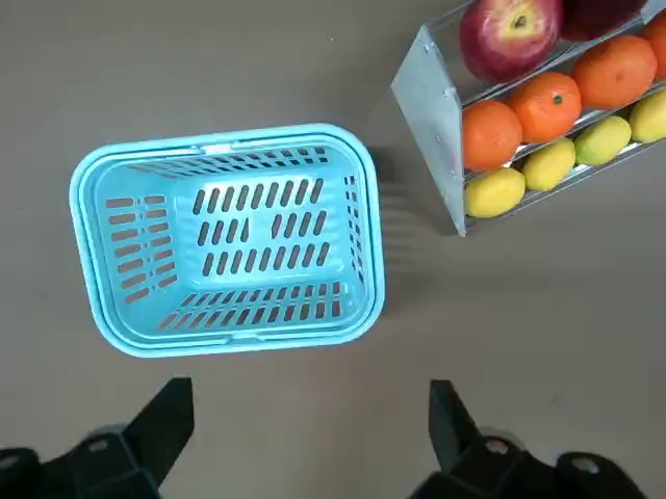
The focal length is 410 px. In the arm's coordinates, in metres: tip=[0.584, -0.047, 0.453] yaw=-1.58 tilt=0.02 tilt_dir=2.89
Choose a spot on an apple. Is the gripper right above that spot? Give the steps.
Apple: pixel (507, 35)
Where the gripper would land: (335, 245)
Error right in the image ≈ 0.140 m
Error up in the image ≈ 0.198 m
Image right, in the arm's axes = (cos(yaw), sin(yaw)) = (cos(-1.58), sin(-1.58)) = (-0.009, -1.000)
Image up, in the arm's axes = (-sin(yaw), cos(yaw)) = (1.000, -0.009)
Move = error right × image right + error up × image up = 0.140 × (-0.009, -1.000) + 0.198 × (1.000, -0.009) = (0.197, -0.142) m
New position = tip + move = (0.584, -0.047) + (0.197, -0.142) = (0.781, -0.189) m
Length of the move = √(0.197² + (-0.142)²) = 0.243 m
Lined up (within 0.02 m)? 0.243 ≥ 0.02, so no
